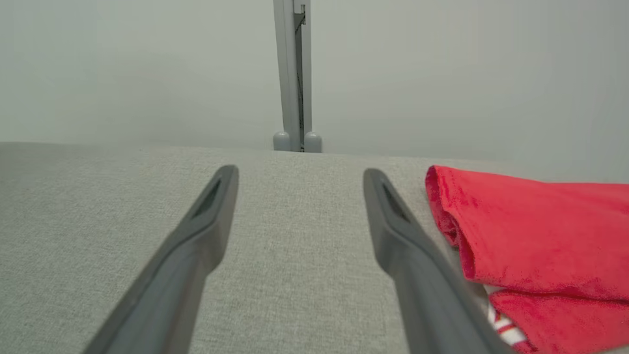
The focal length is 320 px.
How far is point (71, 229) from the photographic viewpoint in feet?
0.927

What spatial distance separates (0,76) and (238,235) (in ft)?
2.817

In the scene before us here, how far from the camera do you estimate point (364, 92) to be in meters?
0.617

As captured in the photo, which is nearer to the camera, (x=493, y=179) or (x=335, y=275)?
(x=335, y=275)

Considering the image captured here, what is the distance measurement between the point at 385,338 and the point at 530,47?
1.834ft

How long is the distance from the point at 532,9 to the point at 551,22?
1.59 inches

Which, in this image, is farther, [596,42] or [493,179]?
[596,42]

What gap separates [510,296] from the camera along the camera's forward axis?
0.708 feet

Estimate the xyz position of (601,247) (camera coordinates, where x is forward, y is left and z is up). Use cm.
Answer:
(23.2, -20.7, -5.1)

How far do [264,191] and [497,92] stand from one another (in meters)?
0.495

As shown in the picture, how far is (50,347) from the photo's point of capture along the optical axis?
0.649 feet

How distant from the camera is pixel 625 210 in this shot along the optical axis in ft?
0.898

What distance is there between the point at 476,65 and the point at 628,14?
0.231 meters

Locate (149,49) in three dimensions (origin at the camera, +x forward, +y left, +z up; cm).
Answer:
(61.2, 33.6, 25.8)

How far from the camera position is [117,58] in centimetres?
63.1

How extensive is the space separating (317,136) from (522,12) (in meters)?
0.419

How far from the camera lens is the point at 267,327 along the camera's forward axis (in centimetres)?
21.0

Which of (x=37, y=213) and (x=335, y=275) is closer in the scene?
(x=335, y=275)

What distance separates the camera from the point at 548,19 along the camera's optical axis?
1.644ft

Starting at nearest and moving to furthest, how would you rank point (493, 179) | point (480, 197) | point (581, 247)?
point (581, 247), point (480, 197), point (493, 179)

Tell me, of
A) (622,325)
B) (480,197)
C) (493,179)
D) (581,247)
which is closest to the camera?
(622,325)

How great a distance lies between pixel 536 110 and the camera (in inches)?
23.28

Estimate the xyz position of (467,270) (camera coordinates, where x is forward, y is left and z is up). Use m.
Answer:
(0.227, -0.106, -0.065)
